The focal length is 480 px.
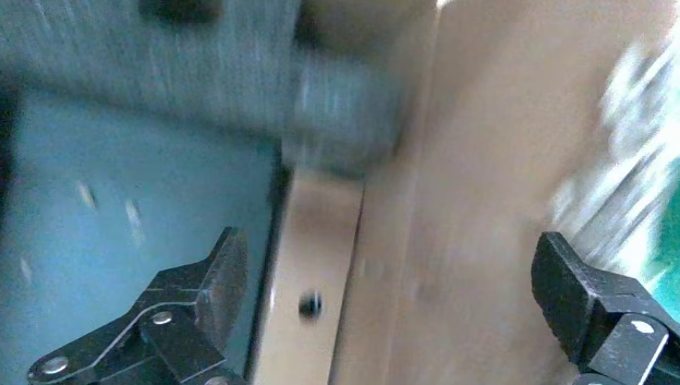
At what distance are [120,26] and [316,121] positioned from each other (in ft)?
0.343

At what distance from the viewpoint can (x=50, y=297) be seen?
31.0cm

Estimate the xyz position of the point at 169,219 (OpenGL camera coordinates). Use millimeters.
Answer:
(-113, -19, -322)

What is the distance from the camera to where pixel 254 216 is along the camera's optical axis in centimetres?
33.0

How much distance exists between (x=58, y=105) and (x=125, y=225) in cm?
8.2

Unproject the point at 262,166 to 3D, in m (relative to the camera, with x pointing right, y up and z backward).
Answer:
(-0.053, 0.017, -0.330)

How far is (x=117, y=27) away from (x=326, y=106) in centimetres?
10.8

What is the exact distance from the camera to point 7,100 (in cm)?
29.7

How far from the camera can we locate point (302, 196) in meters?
0.316

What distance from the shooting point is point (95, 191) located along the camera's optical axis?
31.3cm

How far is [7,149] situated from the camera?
0.301 meters

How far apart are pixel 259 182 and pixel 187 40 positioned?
11.2cm

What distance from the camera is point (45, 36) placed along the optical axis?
23.3cm

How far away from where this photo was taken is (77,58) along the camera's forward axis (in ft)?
0.777

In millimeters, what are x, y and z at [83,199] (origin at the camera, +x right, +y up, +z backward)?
(-164, -5, -312)

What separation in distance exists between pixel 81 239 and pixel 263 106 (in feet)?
0.524

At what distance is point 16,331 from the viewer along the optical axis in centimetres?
30.6

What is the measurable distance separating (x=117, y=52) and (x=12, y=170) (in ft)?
0.412
